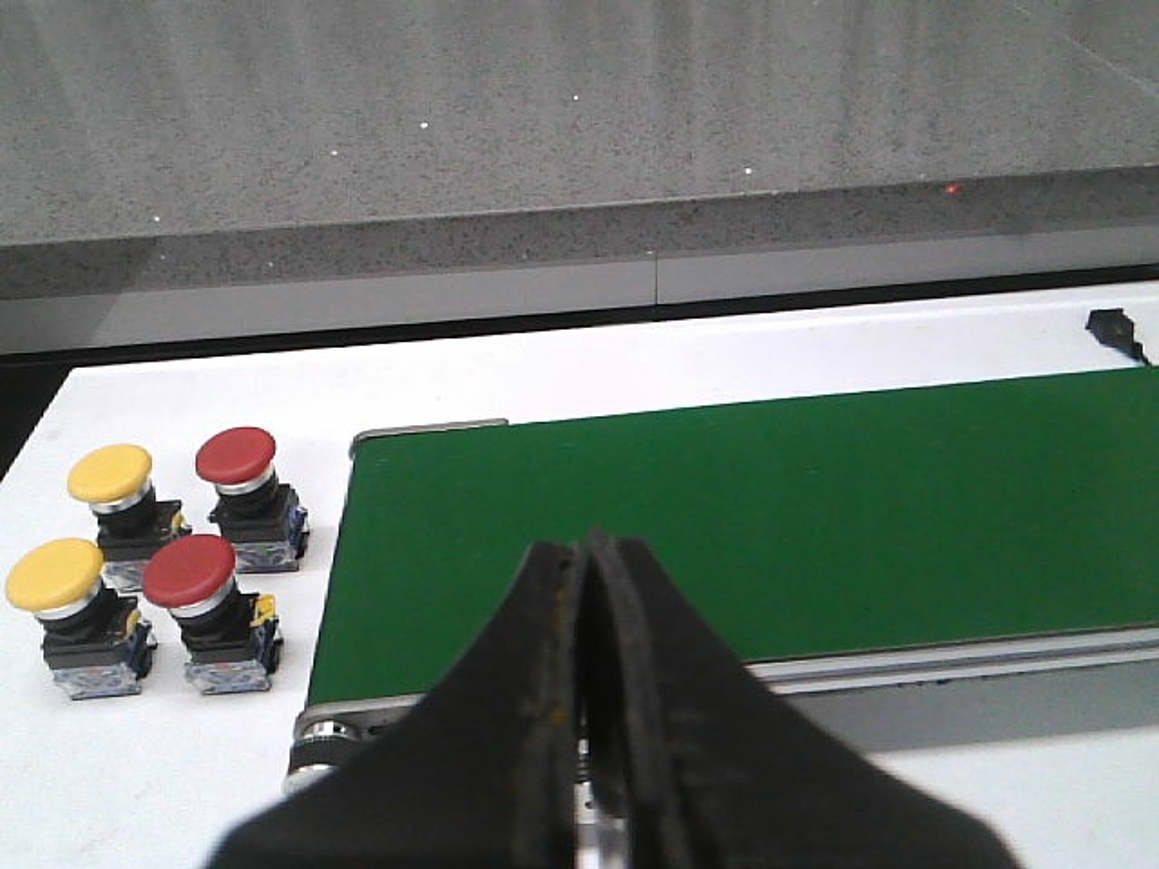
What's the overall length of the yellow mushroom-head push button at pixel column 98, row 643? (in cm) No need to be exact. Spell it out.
Eight centimetres

